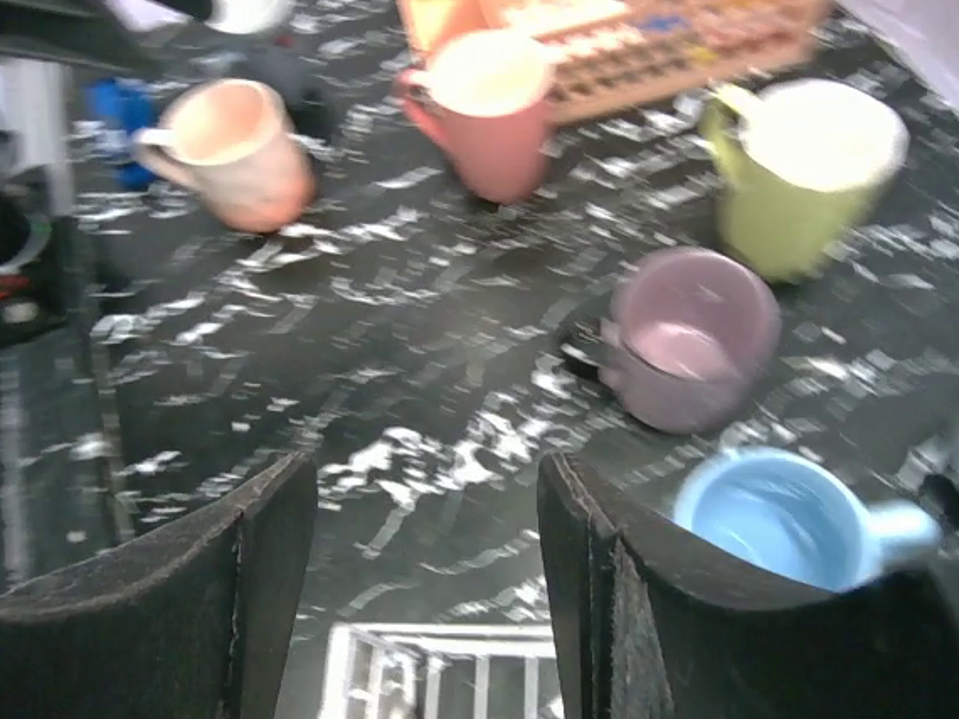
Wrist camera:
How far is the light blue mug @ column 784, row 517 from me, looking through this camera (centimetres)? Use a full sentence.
Along the camera's viewing axis, the light blue mug @ column 784, row 517 is 38.4 cm out.

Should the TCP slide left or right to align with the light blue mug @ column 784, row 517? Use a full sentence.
Relative to my fingers, the light blue mug @ column 784, row 517 is on my right.

